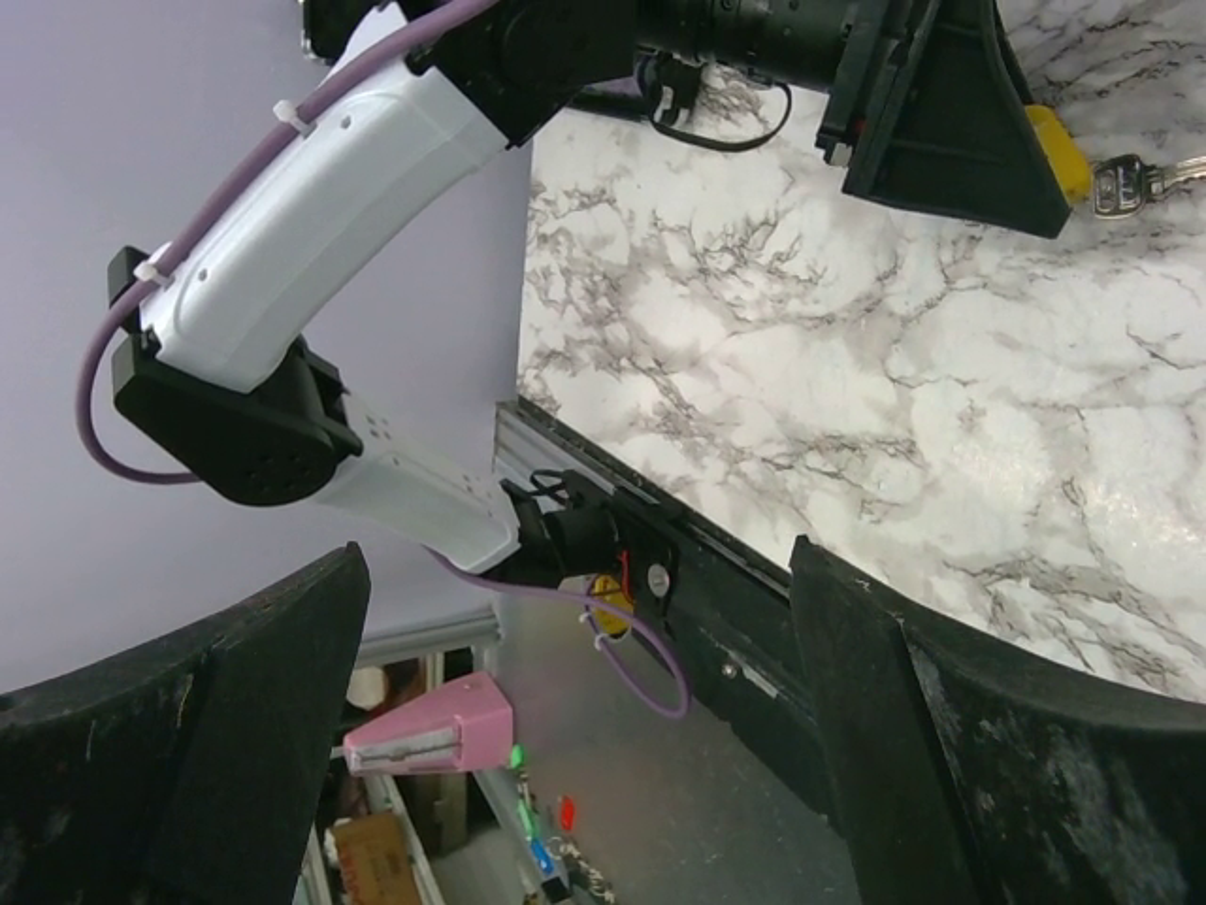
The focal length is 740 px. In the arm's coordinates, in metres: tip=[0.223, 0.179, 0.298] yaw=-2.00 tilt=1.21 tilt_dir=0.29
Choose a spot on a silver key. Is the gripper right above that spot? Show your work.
Silver key: pixel (1127, 183)
Where the gripper would land: right of the picture
Offset right in the picture ≈ -0.034 m
Offset up in the picture ≈ 0.118 m
Picture right, in the arm's axes = (cos(yaw), sin(yaw)) = (cos(-2.00), sin(-2.00)) = (-0.416, -0.909)
Picture up, in the arm's axes = (-sin(yaw), cos(yaw)) = (0.909, -0.416)
Move = offset right × picture right + offset up × picture up = -0.034 × (-0.416, -0.909) + 0.118 × (0.909, -0.416) = (0.121, -0.018) m
New position = tip + move = (0.223, 0.179) + (0.121, -0.018) = (0.344, 0.161) m
Length of the move = √(0.121² + (-0.018)²) = 0.122 m
Lined up (within 0.02 m)? 0.122 ≥ 0.02, so no
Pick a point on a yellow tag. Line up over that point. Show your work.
Yellow tag: pixel (1065, 151)
Where the gripper would land: right of the picture
Offset right in the picture ≈ -0.054 m
Offset up in the picture ≈ 0.136 m
Picture right, in the arm's axes = (cos(yaw), sin(yaw)) = (cos(-2.00), sin(-2.00)) = (-0.416, -0.909)
Picture up, in the arm's axes = (-sin(yaw), cos(yaw)) = (0.909, -0.416)
Move = offset right × picture right + offset up × picture up = -0.054 × (-0.416, -0.909) + 0.136 × (0.909, -0.416) = (0.146, -0.007) m
New position = tip + move = (0.223, 0.179) + (0.146, -0.007) = (0.369, 0.172) m
Length of the move = √(0.146² + (-0.007)²) = 0.146 m
Already lined up (within 0.02 m)? 0.146 ≥ 0.02, so no
